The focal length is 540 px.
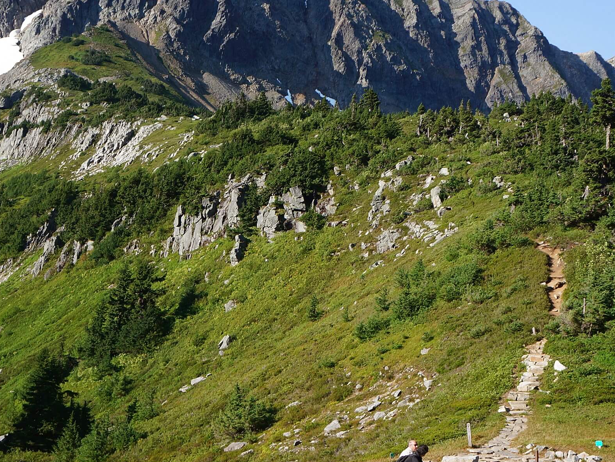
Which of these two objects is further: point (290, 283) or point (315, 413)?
point (290, 283)

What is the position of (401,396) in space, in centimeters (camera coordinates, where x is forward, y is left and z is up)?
(2998, -516, -893)

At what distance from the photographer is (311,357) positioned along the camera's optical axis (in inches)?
1586

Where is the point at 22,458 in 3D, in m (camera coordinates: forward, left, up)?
(45.28, 22.49, -17.87)

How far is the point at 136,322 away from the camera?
2353 inches

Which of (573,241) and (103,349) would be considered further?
(103,349)

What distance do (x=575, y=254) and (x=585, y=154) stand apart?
17088 mm

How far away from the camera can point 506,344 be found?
1207 inches

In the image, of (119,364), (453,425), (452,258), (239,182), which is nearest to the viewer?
(453,425)

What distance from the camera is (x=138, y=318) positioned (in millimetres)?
60451

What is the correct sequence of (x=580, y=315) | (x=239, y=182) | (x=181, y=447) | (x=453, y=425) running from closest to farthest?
(x=453, y=425)
(x=580, y=315)
(x=181, y=447)
(x=239, y=182)

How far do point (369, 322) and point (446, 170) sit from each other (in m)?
30.7

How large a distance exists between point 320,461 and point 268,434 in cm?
732

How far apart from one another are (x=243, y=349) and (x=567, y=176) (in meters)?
35.1

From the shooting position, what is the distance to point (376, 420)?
2815 cm

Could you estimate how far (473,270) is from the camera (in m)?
38.6

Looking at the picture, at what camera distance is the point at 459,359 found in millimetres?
30759

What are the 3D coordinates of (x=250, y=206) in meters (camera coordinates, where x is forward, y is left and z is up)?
(72.53, 7.60, 3.40)

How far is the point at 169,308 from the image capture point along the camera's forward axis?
62.8 meters

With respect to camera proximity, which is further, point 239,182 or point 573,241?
point 239,182

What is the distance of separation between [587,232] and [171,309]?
43.4 meters

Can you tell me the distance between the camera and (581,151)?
5896 cm

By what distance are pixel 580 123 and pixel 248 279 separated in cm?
4853
